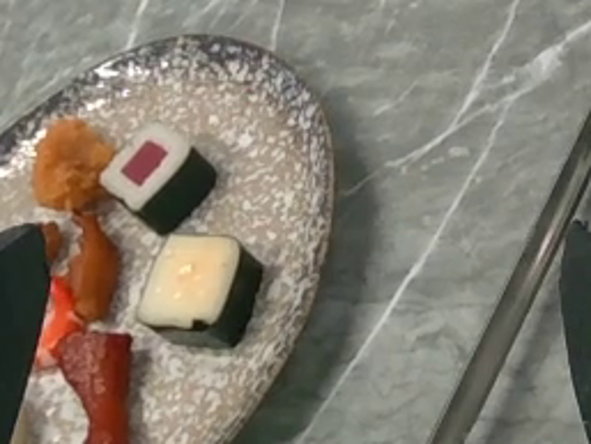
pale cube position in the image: (198, 288)
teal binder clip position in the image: Not in this picture.
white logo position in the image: Not in the image.
